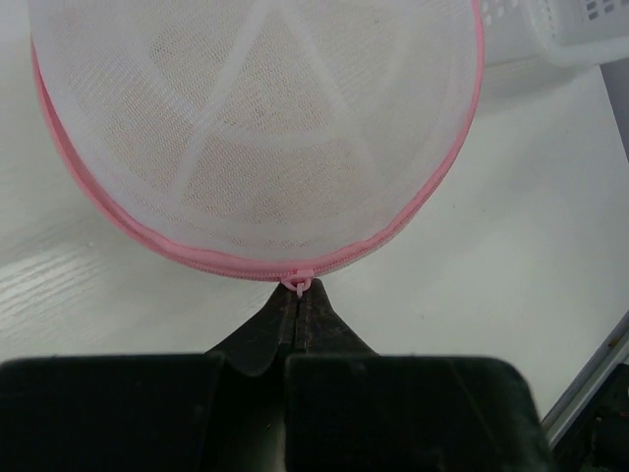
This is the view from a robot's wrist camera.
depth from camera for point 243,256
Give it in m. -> 0.118 meters
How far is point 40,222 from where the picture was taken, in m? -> 0.211 meters
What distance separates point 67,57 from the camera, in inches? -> 4.4 inches
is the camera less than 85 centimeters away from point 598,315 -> yes
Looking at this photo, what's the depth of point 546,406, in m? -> 0.423 meters
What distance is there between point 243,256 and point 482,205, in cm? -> 32.1 centimeters
